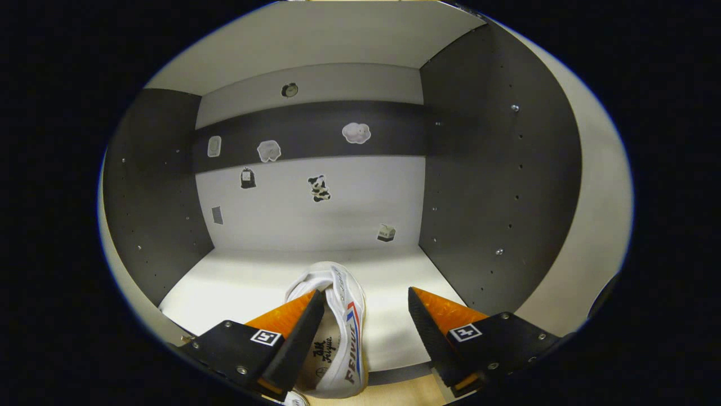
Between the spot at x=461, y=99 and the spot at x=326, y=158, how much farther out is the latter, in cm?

14.4 cm

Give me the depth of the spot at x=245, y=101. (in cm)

24.7 cm

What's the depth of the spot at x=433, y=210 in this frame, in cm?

32.5 cm

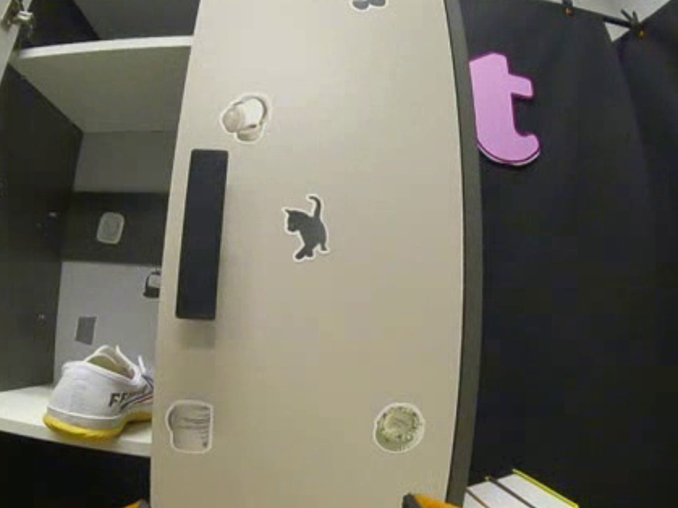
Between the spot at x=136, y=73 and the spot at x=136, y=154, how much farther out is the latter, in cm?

20.2 cm

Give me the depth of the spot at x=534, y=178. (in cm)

98.9 cm

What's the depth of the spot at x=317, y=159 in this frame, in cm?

45.1 cm

